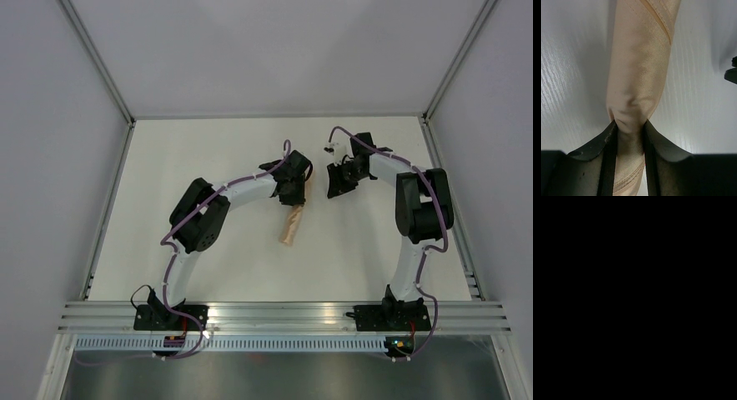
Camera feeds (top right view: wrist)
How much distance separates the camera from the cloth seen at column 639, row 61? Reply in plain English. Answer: As far as I can tell, the cloth seen at column 639, row 61 is 113 millimetres from the camera.
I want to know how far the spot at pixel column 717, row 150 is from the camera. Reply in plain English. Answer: The camera is separated from the spot at pixel column 717, row 150 by 219 millimetres.
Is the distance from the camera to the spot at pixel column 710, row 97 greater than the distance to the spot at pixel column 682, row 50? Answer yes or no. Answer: yes
